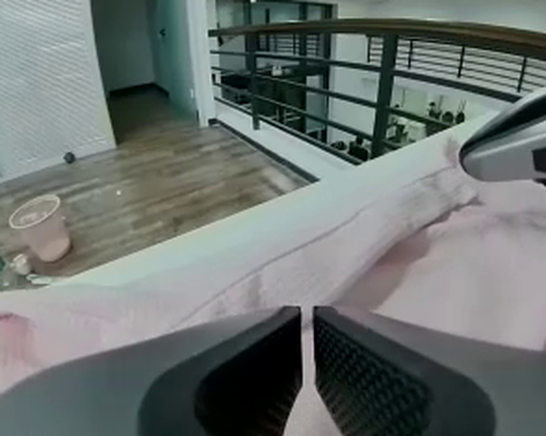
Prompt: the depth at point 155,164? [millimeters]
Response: 2200 millimeters

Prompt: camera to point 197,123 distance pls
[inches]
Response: 116.9 inches

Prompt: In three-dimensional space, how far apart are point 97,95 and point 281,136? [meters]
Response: 1.774 meters

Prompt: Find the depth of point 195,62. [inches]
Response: 98.8 inches

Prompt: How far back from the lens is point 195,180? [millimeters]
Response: 1947 millimeters

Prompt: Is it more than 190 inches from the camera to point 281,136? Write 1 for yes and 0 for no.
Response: 0

